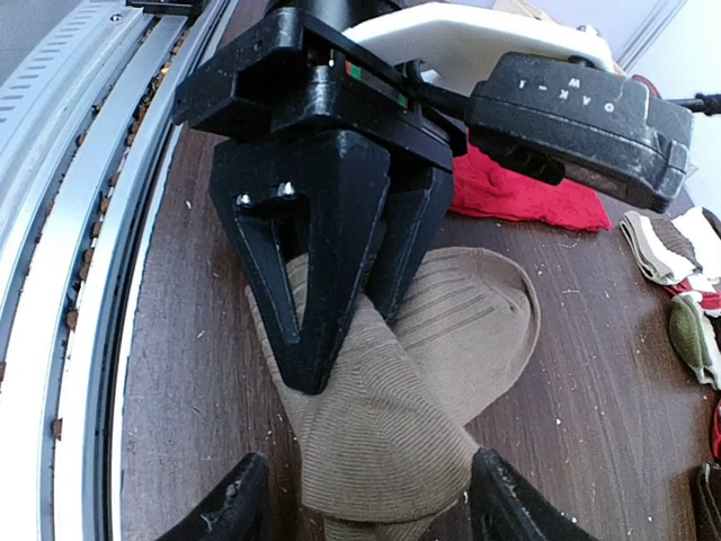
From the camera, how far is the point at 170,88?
19.5 centimetres

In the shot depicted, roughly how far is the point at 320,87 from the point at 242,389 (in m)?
0.106

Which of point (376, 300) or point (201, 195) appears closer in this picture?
point (376, 300)

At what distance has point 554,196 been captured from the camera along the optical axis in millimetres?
256

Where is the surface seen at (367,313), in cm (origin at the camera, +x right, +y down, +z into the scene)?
(0.1, 1.5, 12.1)

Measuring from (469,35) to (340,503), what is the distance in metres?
0.128

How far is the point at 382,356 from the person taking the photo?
113mm

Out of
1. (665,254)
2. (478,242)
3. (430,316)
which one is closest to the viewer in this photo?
(430,316)

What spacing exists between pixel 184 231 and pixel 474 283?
135mm

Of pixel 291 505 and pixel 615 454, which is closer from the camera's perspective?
pixel 291 505

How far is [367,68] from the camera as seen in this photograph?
3.83 inches

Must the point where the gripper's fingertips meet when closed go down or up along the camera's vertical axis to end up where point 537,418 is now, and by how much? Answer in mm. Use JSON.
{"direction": "down", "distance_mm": 20}

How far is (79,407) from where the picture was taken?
105mm

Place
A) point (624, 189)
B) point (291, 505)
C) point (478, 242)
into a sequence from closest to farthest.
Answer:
point (624, 189)
point (291, 505)
point (478, 242)

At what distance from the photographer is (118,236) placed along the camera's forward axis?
0.142m

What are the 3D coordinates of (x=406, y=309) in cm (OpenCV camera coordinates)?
(1.7, 1.7, 16.0)

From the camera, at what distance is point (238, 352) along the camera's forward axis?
0.453 ft

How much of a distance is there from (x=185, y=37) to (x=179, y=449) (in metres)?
0.269

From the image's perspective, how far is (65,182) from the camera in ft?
0.469

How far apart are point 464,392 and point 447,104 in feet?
0.382

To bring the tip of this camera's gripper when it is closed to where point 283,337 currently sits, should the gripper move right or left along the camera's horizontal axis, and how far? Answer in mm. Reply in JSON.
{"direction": "left", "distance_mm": 27}

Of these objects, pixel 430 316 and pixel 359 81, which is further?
pixel 430 316

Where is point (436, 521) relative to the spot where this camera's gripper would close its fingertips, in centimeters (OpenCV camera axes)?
(2.7, 4.6, 3.6)

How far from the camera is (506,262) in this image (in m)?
0.190

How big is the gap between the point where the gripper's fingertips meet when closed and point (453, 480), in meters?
0.023

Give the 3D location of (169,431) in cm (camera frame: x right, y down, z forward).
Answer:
(-6.9, 5.7, 11.4)

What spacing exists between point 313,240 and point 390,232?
0.037 meters
